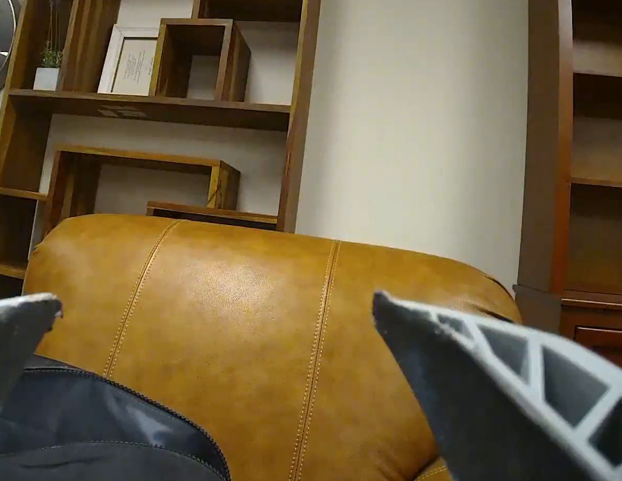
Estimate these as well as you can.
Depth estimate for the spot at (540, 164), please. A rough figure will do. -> 1.59 meters
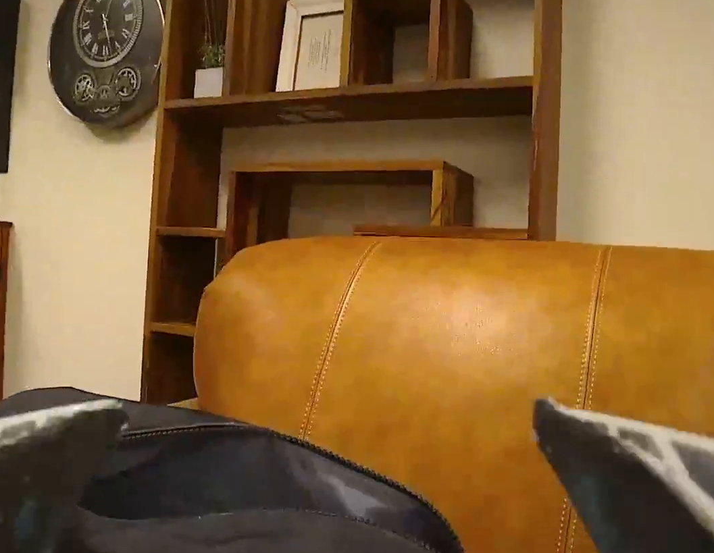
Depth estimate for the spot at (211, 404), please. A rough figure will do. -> 0.86 meters
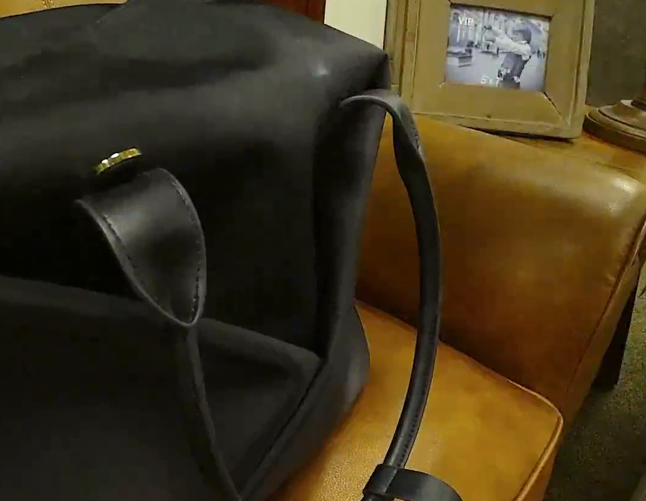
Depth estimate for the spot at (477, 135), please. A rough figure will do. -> 0.70 meters
